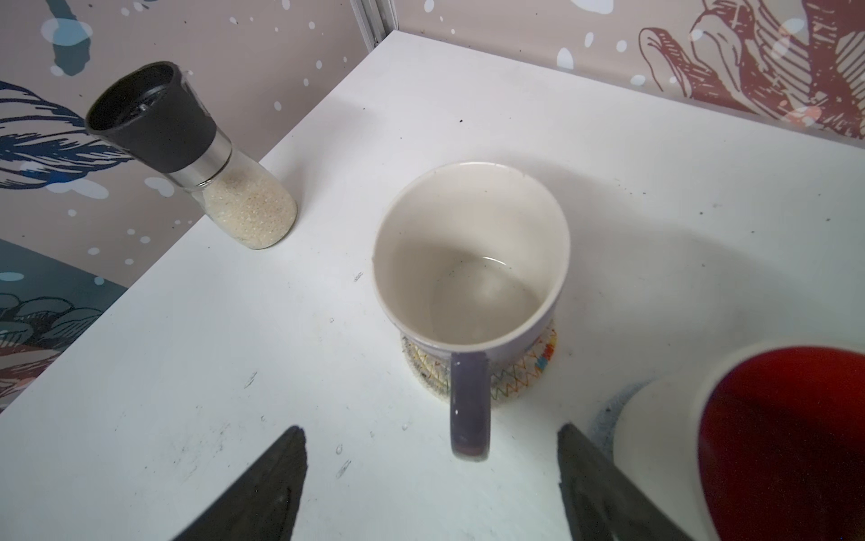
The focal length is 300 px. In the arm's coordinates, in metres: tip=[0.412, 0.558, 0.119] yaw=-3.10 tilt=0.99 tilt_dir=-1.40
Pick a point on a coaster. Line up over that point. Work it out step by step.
Coaster: at (520, 375)
Going straight down, the gripper lands at: (444, 443)
Error right in the picture ≈ 0.038 m
Error up in the picture ≈ 0.035 m
Picture right, in the arm's axes = (cos(yaw), sin(yaw)) = (cos(-3.10), sin(-3.10)) = (-0.999, -0.042)
Picture up, in the arm's axes = (-sin(yaw), cos(yaw)) = (0.042, -0.999)
Move = error right × picture right + error up × picture up = 0.038 × (-0.999, -0.042) + 0.035 × (0.042, -0.999) = (-0.036, -0.037) m
New position = tip + move = (0.412, 0.558) + (-0.036, -0.037) = (0.376, 0.521) m
Distance to move = √((-0.036)² + (-0.037)²) = 0.052 m
Already lined up (within 0.02 m)? 0.052 ≥ 0.02, so no
